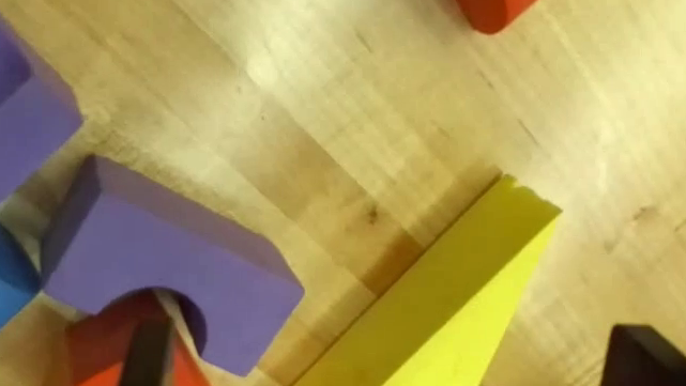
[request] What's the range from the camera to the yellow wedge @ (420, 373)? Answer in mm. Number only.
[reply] 274
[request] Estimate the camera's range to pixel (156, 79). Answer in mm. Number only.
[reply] 248
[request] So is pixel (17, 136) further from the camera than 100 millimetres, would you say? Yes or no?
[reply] yes
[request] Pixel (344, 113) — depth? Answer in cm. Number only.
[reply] 27.7
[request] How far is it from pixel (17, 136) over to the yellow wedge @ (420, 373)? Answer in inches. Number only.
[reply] 6.1
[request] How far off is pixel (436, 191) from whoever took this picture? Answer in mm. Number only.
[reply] 304
